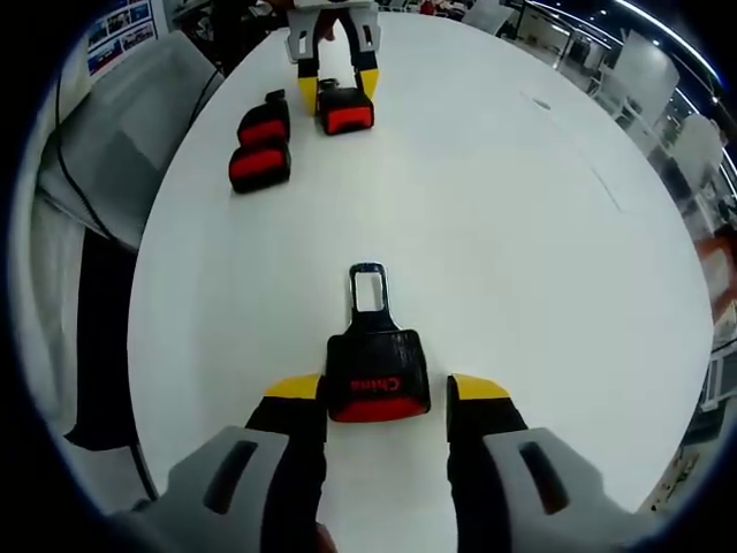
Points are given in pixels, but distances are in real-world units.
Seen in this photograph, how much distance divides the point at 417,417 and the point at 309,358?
0.071 metres

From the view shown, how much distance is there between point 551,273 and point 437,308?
11.0cm

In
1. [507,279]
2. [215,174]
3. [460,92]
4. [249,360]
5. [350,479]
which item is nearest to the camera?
[350,479]

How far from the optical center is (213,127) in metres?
0.235

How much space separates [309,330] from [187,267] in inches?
4.60

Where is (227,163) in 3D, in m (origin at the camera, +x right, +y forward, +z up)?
(-0.153, 0.201, 0.119)

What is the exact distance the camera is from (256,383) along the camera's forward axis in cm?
12.4

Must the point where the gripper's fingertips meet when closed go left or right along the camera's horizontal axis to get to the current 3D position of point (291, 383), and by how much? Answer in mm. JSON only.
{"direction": "left", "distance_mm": 40}

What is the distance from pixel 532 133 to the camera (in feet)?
0.864

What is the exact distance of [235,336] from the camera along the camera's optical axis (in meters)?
0.135

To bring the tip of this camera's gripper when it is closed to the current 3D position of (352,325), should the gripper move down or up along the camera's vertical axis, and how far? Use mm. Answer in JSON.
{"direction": "up", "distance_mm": 35}

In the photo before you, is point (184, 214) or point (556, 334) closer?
point (556, 334)

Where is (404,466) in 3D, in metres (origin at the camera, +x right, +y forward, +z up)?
(0.017, 0.109, -0.108)

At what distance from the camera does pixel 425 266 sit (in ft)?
0.525

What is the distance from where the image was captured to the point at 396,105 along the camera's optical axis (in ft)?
0.822

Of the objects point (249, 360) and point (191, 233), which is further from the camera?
point (191, 233)

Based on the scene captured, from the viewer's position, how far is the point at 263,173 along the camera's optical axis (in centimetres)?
16.8

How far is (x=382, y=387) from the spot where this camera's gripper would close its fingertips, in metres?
0.018

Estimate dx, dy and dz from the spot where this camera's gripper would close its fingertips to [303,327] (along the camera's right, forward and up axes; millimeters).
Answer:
(-47, 15, 31)

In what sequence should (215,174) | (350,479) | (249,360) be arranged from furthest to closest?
(215,174)
(249,360)
(350,479)

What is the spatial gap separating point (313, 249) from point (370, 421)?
0.371ft

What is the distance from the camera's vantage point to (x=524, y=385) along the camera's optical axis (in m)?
0.128

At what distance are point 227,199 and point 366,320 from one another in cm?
16.2

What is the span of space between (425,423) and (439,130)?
27.4cm

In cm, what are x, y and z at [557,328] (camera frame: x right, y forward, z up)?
(13.9, 14.4, -3.9)

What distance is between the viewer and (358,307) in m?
0.144

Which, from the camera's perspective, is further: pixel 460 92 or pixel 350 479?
pixel 460 92
